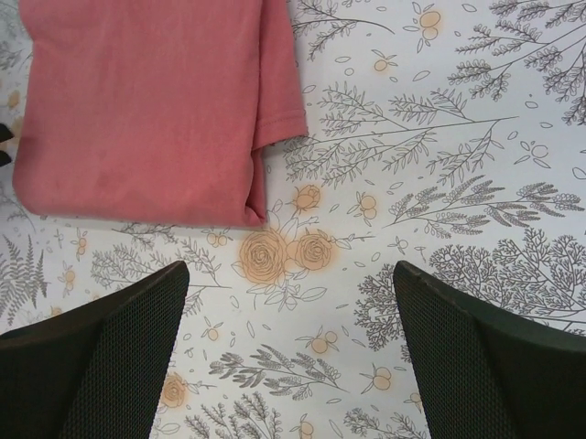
The spot at (48, 99) has a depth from the camera of 334mm.
The range from the camera to the spot at (504, 107) is 221mm.
Between the spot at (46, 30) and the spot at (391, 138), the object deeper in the scene is the spot at (46, 30).
The spot at (377, 306) lies at a distance from the spot at (48, 99) of about 347mm.
In camera coordinates, the spot at (537, 175) has a depth of 212mm.
